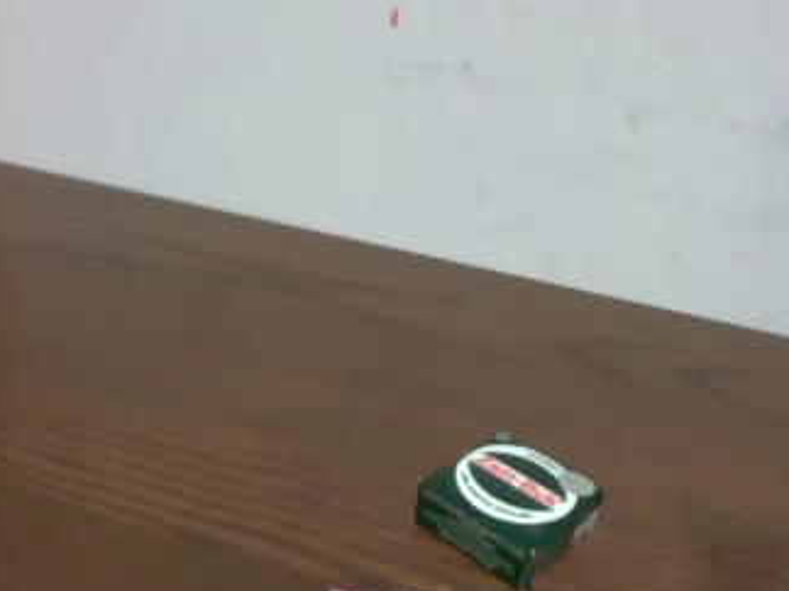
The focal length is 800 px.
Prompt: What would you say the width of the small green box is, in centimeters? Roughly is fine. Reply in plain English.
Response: For the small green box, the width is 6 centimetres.

